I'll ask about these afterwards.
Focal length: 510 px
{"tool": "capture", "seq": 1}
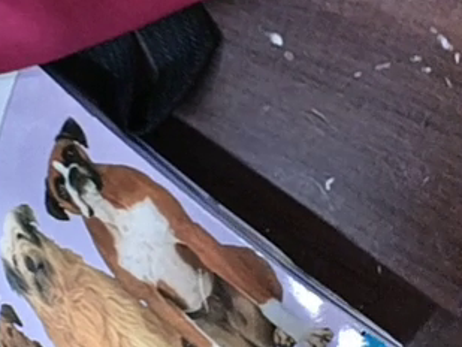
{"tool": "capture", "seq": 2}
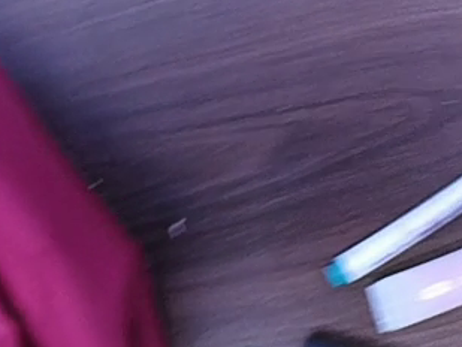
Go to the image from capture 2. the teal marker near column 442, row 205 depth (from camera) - 21.2 centimeters.
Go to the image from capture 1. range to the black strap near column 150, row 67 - 16.6 centimeters.
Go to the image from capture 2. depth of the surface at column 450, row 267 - 20.4 centimeters.
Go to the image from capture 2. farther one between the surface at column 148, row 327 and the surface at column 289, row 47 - The surface at column 289, row 47.
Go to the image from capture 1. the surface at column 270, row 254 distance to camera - 13.1 centimeters.
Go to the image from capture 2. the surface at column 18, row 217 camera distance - 18.6 centimeters.
